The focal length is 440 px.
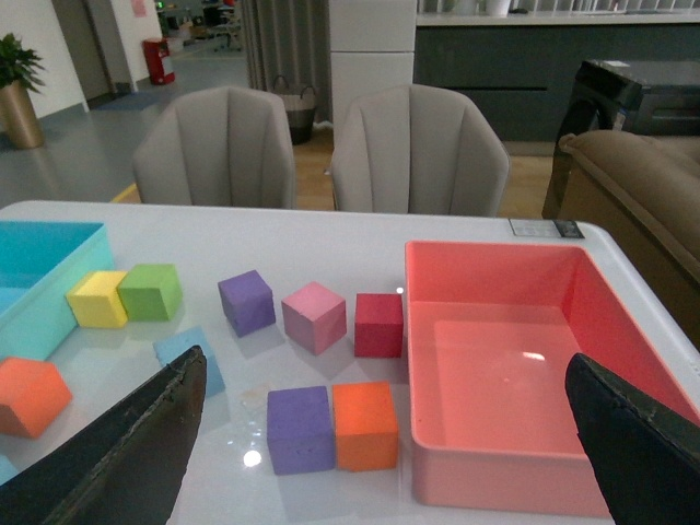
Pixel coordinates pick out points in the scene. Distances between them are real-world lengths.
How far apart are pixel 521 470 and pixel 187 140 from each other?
119.3 cm

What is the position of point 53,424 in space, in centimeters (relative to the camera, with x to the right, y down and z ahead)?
(-33.4, 17.7, 48.5)

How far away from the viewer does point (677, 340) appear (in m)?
0.587

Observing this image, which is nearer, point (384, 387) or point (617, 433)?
point (617, 433)

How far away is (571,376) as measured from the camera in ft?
0.322

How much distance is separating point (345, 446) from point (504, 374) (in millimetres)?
236

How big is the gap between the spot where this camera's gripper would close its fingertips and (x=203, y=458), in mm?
426

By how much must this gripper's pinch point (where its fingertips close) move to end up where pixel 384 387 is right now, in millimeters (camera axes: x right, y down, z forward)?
(27, 101, 348)

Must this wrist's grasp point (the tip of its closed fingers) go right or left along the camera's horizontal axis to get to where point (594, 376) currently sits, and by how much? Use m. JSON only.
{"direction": "right", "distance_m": 0.043}

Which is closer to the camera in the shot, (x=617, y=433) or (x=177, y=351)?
(x=617, y=433)

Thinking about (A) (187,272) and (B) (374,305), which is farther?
(A) (187,272)

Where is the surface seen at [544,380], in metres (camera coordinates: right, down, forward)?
(0.237, 0.137, 0.530)

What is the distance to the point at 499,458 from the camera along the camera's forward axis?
0.348 meters

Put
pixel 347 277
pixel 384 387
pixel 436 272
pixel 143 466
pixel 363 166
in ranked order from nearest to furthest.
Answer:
pixel 143 466, pixel 384 387, pixel 436 272, pixel 347 277, pixel 363 166

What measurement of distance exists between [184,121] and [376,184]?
572mm

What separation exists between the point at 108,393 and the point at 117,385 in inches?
0.52

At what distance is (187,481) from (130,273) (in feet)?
1.063

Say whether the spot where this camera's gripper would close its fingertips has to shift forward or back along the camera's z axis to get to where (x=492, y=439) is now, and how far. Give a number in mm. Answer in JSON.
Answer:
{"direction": "forward", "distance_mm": 362}

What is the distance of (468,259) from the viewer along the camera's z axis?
61.4 centimetres

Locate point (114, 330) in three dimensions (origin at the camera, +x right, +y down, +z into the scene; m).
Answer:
(-0.338, 0.090, 0.619)

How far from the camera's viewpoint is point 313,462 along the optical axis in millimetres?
428

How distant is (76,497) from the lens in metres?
0.059

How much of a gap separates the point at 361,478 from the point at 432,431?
0.303ft

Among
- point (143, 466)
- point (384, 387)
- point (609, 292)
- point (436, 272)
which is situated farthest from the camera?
point (436, 272)

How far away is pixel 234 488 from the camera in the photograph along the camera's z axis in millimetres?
425

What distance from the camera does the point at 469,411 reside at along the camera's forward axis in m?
0.492

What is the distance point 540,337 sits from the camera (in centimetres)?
59.2
